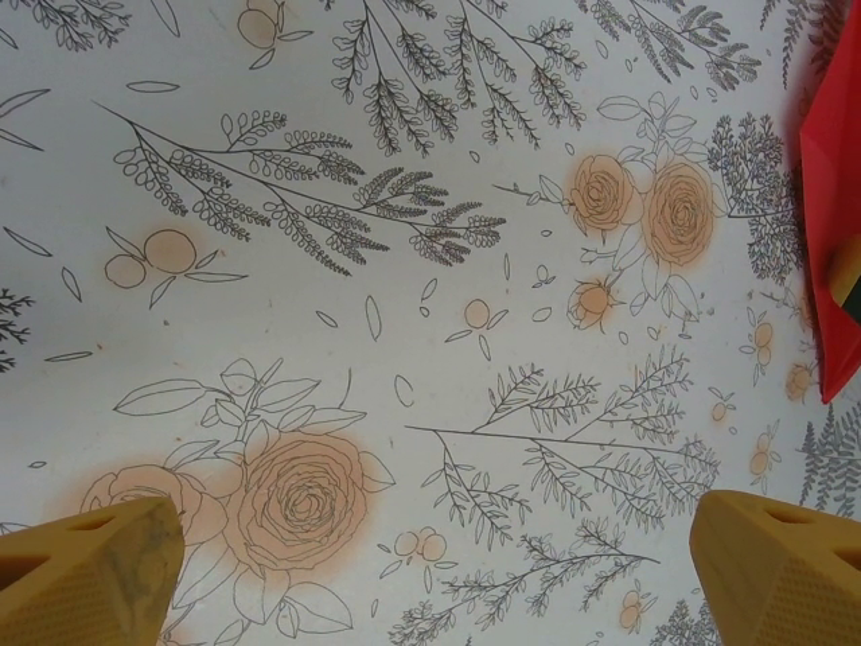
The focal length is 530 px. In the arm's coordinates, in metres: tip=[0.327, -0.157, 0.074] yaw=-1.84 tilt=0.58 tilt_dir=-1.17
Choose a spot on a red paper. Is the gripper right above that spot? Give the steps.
Red paper: pixel (832, 127)
Where the gripper would land: (330, 427)
Offset right in the image: about 0.220 m
Offset up in the image: about 0.102 m
Image right, in the arm's axes = (cos(yaw), sin(yaw)) = (cos(-1.84), sin(-1.84)) = (-0.266, -0.964)
Image up, in the arm's axes = (-sin(yaw), cos(yaw)) = (0.964, -0.266)
Move = offset right * image right + offset up * image up = 0.220 * (-0.266, -0.964) + 0.102 * (0.964, -0.266) = (0.040, -0.239) m
Goal = tip + move = (0.327, -0.157) + (0.040, -0.239) = (0.367, -0.396) m
Length of the move = sqrt(0.040^2 + (-0.239)^2) = 0.242 m
Lined up (within 0.02 m)? 0.242 >= 0.02, so no
